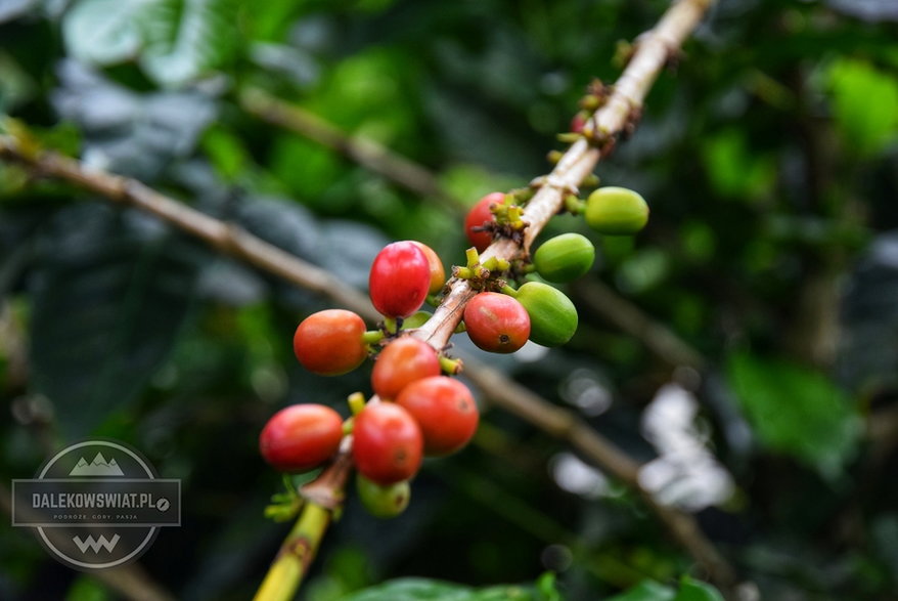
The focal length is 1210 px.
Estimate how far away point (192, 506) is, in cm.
52.7
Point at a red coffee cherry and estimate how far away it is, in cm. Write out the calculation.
Pixel: (441, 413)
Edges: (418, 380), (463, 445)
Span in pixels = √((463 − 418)² + (445 − 380)²) = 79 px
Actual span ≈ 1.5 cm
Distance = focal length × actual span ÷ span in pixels = 1210 × 1.5 ÷ 79 = 23.0 cm
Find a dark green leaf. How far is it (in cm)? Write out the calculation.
Pixel: (105, 310)
Edges: (71, 437), (130, 214)
Span in pixels = √((130 − 71)² + (437 − 214)²) = 231 px
Actual span ≈ 8.0 cm
Distance = focal length × actual span ÷ span in pixels = 1210 × 8.0 ÷ 231 = 41.9 cm
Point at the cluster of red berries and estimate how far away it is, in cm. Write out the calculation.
Pixel: (416, 363)
Edges: (287, 471), (622, 188)
Span in pixels = √((622 − 287)² + (471 − 188)²) = 439 px
Actual span ≈ 8.4 cm
Distance = focal length × actual span ÷ span in pixels = 1210 × 8.4 ÷ 439 = 23.2 cm
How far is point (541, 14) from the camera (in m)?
0.554
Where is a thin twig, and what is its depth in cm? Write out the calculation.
Pixel: (349, 145)
Edges: (242, 94), (463, 205)
Span in pixels = √((463 − 242)² + (205 − 94)²) = 247 px
Actual span ≈ 10.4 cm
Distance = focal length × actual span ÷ span in pixels = 1210 × 10.4 ÷ 247 = 50.9 cm
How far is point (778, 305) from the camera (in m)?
0.523
